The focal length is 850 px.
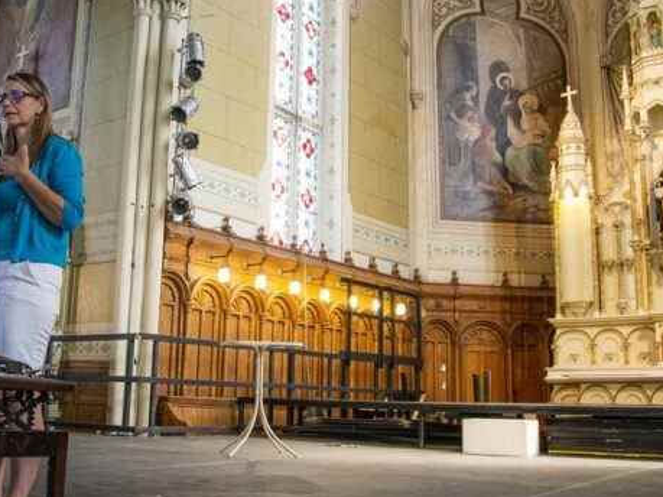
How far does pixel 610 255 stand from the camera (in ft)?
47.9

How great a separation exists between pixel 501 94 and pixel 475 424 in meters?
10.7

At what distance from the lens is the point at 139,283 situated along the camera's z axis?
36.6 ft

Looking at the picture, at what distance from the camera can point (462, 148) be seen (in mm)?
17112

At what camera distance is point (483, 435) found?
8118mm

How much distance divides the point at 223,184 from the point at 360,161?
12.2 ft

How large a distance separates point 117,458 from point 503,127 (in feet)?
42.5

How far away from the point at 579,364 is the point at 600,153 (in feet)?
16.1

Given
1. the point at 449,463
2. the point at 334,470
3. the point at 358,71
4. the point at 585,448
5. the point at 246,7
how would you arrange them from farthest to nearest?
1. the point at 358,71
2. the point at 246,7
3. the point at 585,448
4. the point at 449,463
5. the point at 334,470

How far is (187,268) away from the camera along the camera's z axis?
11.8 m

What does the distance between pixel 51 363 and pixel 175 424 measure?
7.12 ft

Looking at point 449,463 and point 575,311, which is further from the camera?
point 575,311

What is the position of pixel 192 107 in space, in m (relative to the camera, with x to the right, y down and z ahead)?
(-1.92, -1.94, 11.61)

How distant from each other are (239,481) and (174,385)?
6548mm

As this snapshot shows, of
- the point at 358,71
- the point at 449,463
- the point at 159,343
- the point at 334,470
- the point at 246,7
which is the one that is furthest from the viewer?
the point at 358,71

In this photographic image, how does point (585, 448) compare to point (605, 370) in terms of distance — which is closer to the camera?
point (585, 448)

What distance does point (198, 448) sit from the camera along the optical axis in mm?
7596

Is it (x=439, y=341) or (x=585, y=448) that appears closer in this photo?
(x=585, y=448)

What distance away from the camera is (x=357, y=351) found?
14.6m

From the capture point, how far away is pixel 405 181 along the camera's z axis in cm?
1659

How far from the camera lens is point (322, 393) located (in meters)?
13.4

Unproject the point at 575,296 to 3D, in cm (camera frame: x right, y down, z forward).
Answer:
(409, 80, 1467)

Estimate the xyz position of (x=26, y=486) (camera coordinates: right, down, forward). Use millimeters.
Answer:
(-973, 757, 2714)
